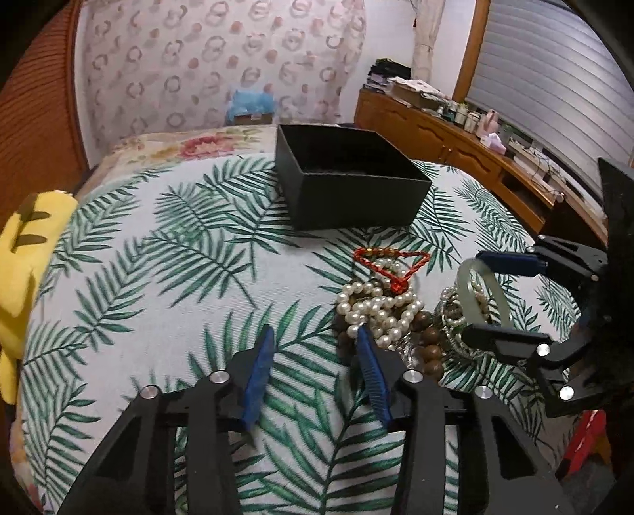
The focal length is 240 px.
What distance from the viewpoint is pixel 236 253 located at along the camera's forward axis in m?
0.185

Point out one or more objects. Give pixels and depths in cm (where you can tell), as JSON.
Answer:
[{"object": "yellow plush toy", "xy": [24, 254]}, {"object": "pearls", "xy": [377, 307], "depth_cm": 14.9}, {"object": "flowered quilt", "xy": [190, 145], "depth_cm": 94.2}, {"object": "wooden sideboard", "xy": [468, 147], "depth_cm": 108.8}]

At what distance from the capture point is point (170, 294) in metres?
0.151

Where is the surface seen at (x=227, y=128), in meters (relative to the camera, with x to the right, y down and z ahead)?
(-0.480, -0.760, 1.097)

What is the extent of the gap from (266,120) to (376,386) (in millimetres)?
1948

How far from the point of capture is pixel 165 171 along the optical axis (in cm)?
24.6

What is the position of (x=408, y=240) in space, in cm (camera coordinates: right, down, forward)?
(9.1, -2.9, 22.8)

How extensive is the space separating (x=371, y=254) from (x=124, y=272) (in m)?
0.211

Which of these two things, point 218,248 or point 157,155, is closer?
point 218,248

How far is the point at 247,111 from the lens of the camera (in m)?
1.546

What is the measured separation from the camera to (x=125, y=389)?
0.334ft

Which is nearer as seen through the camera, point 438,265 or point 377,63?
point 438,265

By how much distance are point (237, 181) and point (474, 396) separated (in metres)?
0.276

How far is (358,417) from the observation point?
12.0 centimetres

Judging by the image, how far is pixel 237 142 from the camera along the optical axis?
3.271 feet

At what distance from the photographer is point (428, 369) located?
0.420ft

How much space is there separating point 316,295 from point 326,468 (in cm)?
11.4

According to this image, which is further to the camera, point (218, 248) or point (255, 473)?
point (218, 248)
